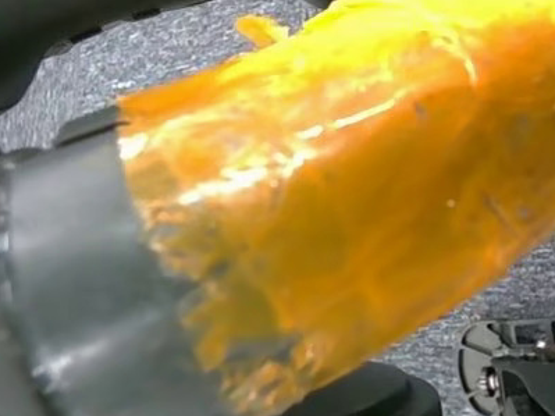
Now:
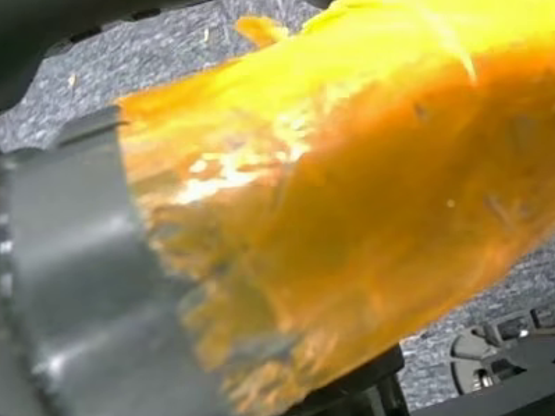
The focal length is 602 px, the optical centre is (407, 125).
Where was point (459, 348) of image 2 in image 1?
[471, 338]
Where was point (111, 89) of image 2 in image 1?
hidden
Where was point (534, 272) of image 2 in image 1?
out of view
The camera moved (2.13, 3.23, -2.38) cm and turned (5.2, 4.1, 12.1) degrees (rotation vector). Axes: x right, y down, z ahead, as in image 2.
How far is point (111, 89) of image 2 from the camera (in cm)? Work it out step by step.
Match in image 1: hidden, so can't triangulate
Estimated depth ≈ 102.8 cm
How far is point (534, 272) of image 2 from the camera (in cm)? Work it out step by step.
Match in image 1: out of view, so can't triangulate
Estimated depth ≈ 69.1 cm
